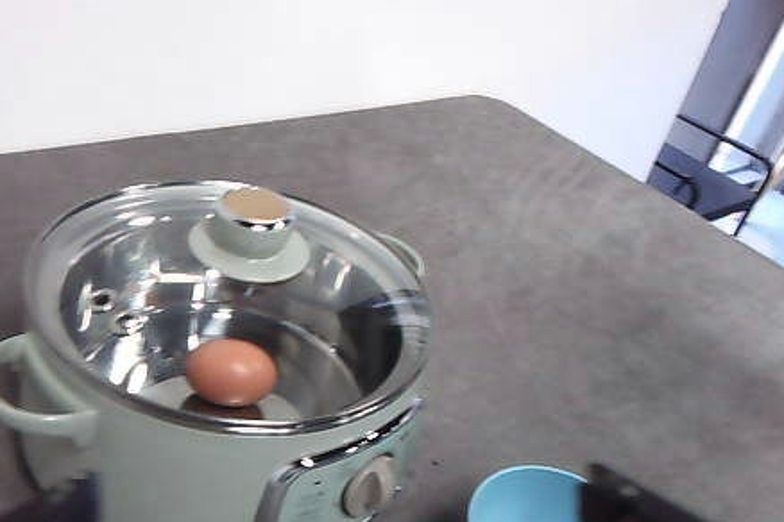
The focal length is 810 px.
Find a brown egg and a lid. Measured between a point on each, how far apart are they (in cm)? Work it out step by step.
Brown egg: at (231, 372), depth ≈ 51.4 cm
Lid: at (147, 274), depth ≈ 52.9 cm
Difference across the image ≈ 8.5 cm
Depth difference = 52.9 - 51.4 = 1.5 cm
Distance = √(difference across the image² + depth difference²) = √(8.5² + 1.5²) = 8.6 cm
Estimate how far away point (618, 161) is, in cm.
168.2
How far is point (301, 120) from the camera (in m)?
1.023
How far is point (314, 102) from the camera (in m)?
1.050
